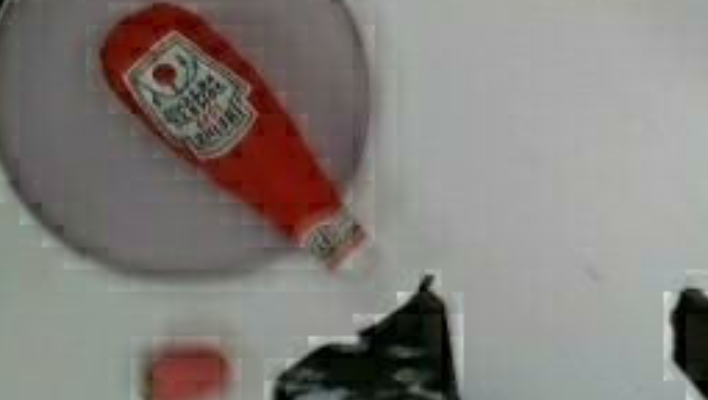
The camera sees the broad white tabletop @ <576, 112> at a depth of 57.3 centimeters.
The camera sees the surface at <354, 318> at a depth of 57.6 centimeters.
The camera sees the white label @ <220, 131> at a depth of 52.4 centimeters.
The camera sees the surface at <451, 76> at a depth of 57.2 centimeters.
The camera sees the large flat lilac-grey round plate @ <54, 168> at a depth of 56.2 centimeters.
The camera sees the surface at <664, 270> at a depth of 57.3 centimeters.
